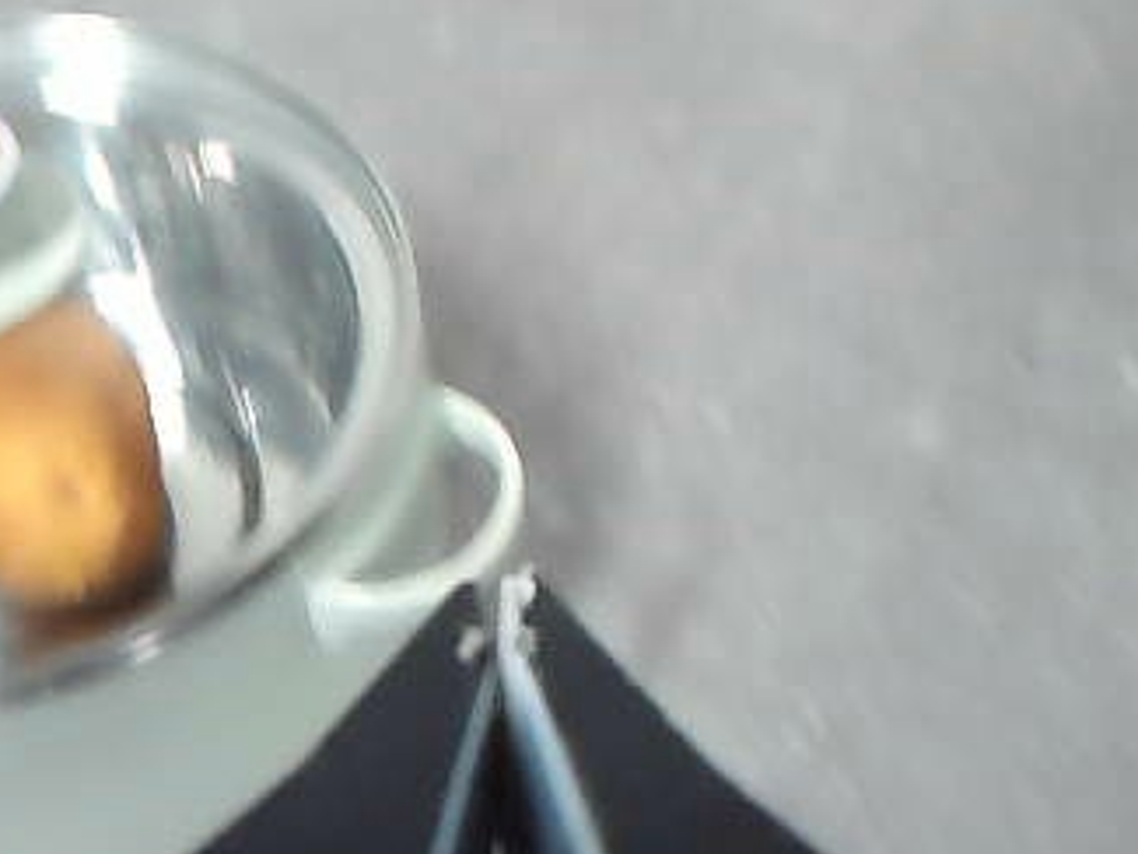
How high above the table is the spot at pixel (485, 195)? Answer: About 0.0 cm
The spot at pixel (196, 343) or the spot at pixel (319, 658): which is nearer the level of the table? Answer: The spot at pixel (196, 343)
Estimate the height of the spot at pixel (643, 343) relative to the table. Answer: About 0.0 cm
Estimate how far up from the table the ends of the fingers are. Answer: About 33.1 cm
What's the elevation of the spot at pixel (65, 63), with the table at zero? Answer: About 14.2 cm
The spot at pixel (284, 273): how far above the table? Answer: About 9.4 cm
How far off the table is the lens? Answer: About 44.7 cm
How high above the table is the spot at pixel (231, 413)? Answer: About 3.9 cm
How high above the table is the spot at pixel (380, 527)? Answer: About 11.7 cm
